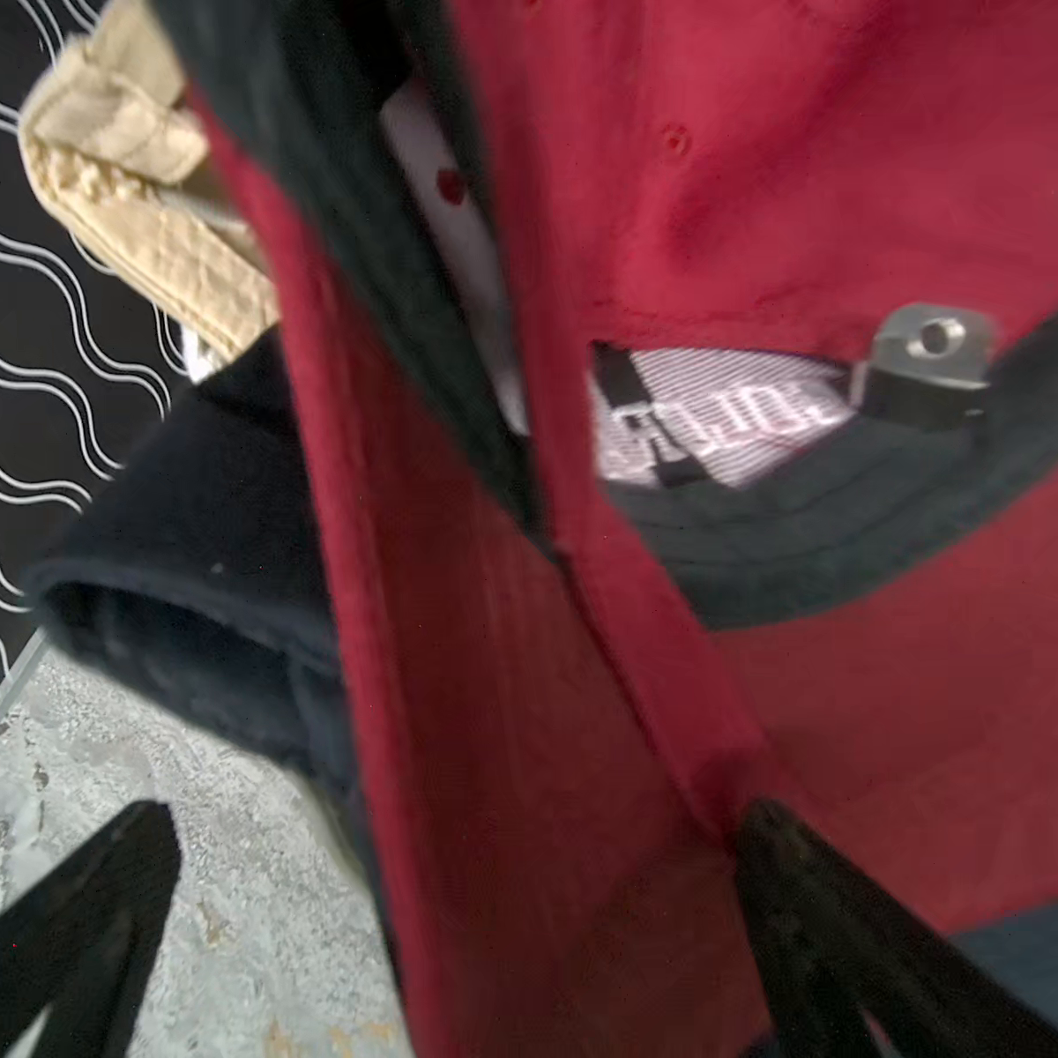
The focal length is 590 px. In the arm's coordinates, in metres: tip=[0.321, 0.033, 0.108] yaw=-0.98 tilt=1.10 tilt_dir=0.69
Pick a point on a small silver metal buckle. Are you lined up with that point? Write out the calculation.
Small silver metal buckle: pixel (931, 361)
Going straight down, the gripper lands at: (523, 885)
Error right in the picture ≈ 0.101 m
Error up in the picture ≈ 0.077 m
Picture right, in the arm's axes = (cos(yaw), sin(yaw)) = (cos(-0.98), sin(-0.98)) = (0.557, -0.830)
Picture up, in the arm's axes = (-sin(yaw), cos(yaw)) = (0.830, 0.557)
Move = error right · picture right + error up · picture up = 0.101 · (0.557, -0.830) + 0.077 · (0.830, 0.557) = (0.120, -0.041) m
Goal = tip + move = (0.321, 0.033) + (0.120, -0.041) = (0.441, -0.008) m
Distance to move = √(0.120² + (-0.041)²) = 0.127 m
Lined up (within 0.02 m)? 0.127 ≥ 0.02, so no
